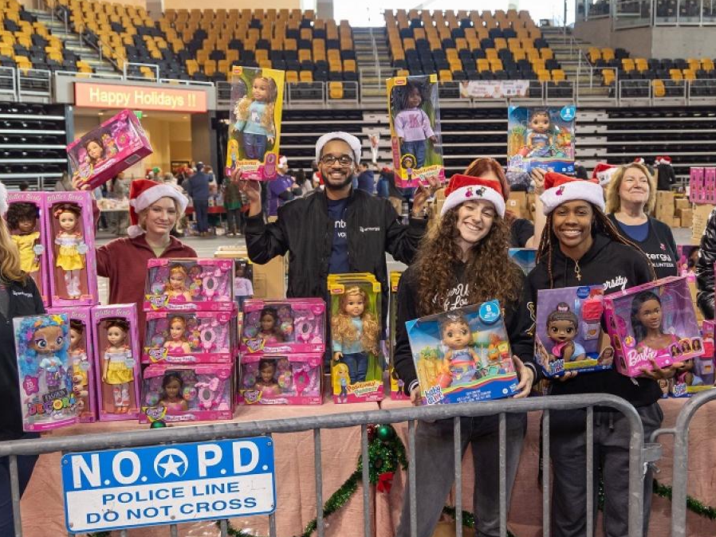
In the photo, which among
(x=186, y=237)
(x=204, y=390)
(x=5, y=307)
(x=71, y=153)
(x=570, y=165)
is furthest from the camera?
(x=186, y=237)

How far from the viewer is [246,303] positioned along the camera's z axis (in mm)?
3036

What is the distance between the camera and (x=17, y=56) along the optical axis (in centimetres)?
1552

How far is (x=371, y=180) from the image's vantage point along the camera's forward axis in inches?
522

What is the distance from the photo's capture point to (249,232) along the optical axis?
3326 millimetres

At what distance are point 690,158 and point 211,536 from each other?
18.9 m

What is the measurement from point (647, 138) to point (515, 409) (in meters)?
18.9

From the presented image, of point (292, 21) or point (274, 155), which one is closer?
point (274, 155)

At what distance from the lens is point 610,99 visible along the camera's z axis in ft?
62.8

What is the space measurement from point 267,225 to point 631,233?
162cm

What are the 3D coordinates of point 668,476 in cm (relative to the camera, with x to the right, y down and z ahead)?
(112, 75, 286)

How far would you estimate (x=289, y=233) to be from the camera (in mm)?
3383

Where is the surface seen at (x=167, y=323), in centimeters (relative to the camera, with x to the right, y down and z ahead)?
(-68, 19, 286)

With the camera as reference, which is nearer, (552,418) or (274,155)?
(552,418)

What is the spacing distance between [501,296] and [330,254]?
105cm

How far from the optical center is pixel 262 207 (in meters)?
3.28

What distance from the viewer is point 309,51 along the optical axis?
20646 millimetres

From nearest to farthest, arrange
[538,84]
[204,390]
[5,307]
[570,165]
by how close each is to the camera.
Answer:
[5,307], [204,390], [570,165], [538,84]

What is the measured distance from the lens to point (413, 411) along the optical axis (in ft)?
6.62

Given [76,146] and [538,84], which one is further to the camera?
[538,84]

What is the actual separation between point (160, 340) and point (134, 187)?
125 cm

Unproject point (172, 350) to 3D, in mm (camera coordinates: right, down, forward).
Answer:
(-650, 289, 2824)

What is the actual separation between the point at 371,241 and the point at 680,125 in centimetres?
1814
